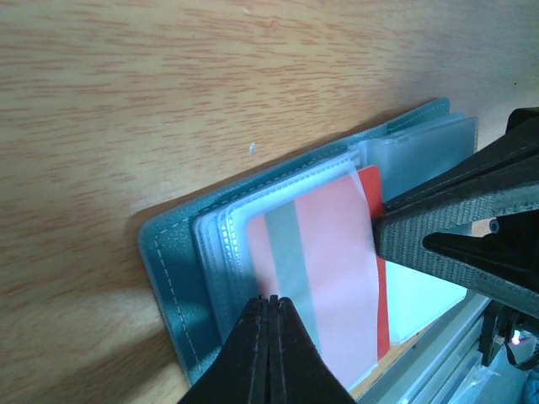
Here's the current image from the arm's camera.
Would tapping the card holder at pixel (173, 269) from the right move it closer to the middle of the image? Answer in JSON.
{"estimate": "no"}

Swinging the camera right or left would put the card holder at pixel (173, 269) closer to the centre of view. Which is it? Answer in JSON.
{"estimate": "left"}

